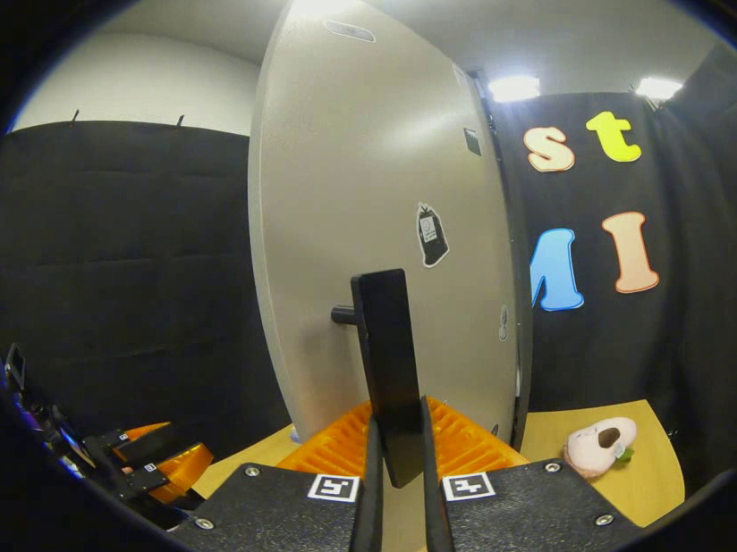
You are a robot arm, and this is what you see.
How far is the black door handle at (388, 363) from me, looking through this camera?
about 12.7 cm
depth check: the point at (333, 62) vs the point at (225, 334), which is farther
the point at (225, 334)
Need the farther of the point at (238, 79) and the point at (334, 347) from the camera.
the point at (238, 79)
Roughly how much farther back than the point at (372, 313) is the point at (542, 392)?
about 65.7 cm
